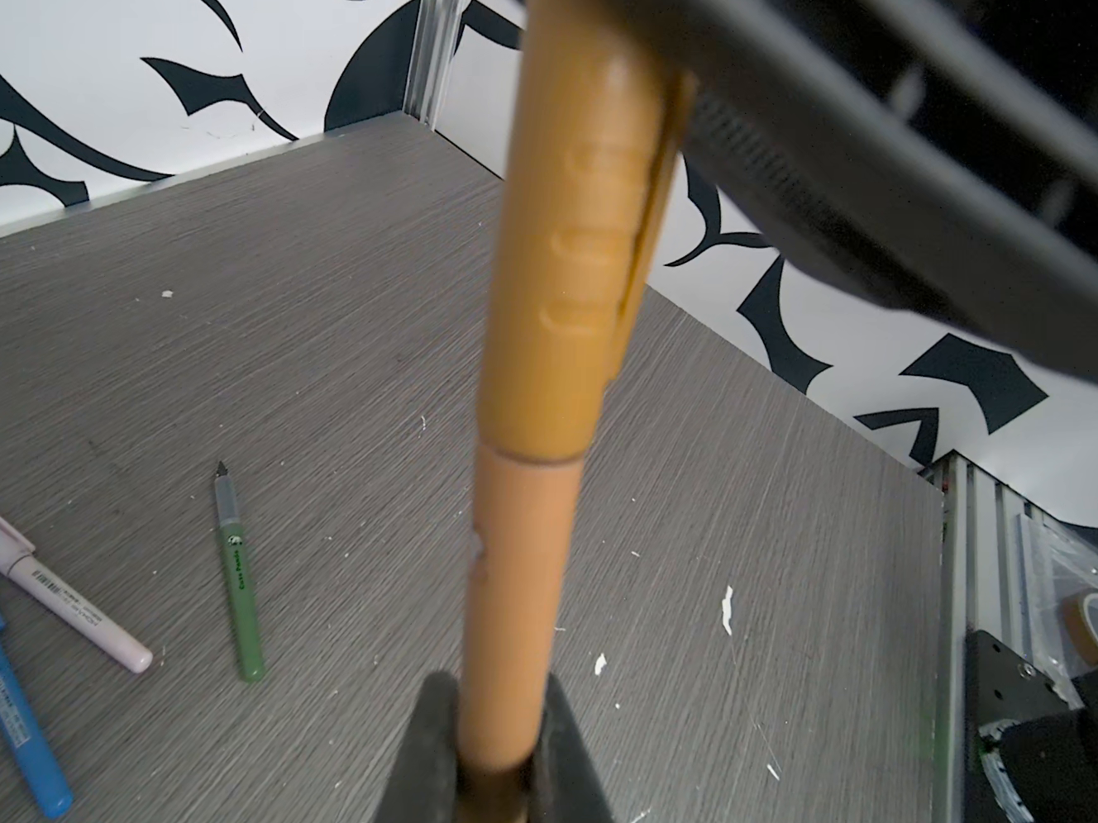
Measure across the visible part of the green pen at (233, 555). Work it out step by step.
True span: about 12.5 cm
Edge pixels: (218, 462), (255, 681)
Span in pixels = sqrt((255 - 218)^2 + (681 - 462)^2) = 222 px
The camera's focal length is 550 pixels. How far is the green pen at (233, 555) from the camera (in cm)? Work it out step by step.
Distance from the camera = focal length * true span / span in pixels = 550 * 12.5 / 222 = 31.0 cm
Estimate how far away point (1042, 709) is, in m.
0.398
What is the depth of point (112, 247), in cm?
44.0
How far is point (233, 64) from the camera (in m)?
0.530
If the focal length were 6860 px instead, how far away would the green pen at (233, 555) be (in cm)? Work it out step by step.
Distance from the camera = focal length * true span / span in pixels = 6860 * 12.5 / 222 = 386.3 cm
